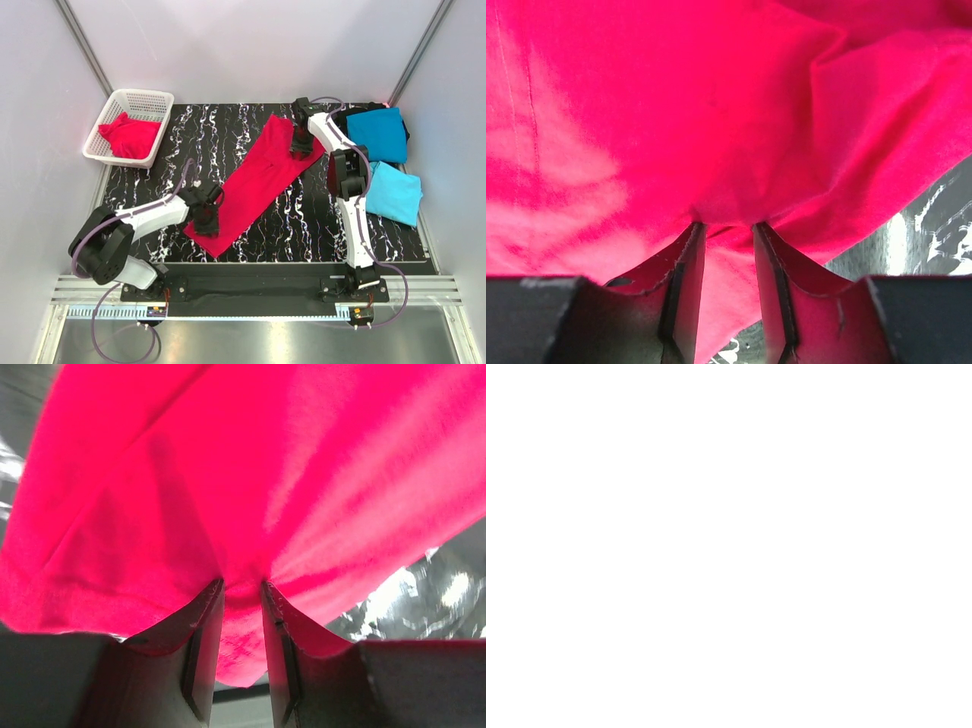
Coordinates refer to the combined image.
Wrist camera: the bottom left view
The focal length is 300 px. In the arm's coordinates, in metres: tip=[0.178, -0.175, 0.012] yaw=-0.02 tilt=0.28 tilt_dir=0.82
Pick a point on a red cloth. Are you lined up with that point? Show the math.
Red cloth: pixel (250, 478)
Going straight down, the gripper lands at: (240, 586)
Gap right in the image ≈ 0.005 m
Gap up in the image ≈ 0.058 m
Image right, in the arm's axes = (cos(yaw), sin(yaw)) = (cos(-0.02), sin(-0.02)) = (1.000, -0.020)
Image up, in the arm's axes = (-sin(yaw), cos(yaw)) = (0.020, 1.000)
Move = gap right × image right + gap up × image up = 0.005 × (1.000, -0.020) + 0.058 × (0.020, 1.000) = (0.006, 0.058) m
Target = tip + move = (0.178, -0.175) + (0.006, 0.058) = (0.184, -0.117) m
Distance to move = √(0.006² + 0.058²) = 0.058 m
Lined up (within 0.02 m)? 0.058 ≥ 0.02, so no
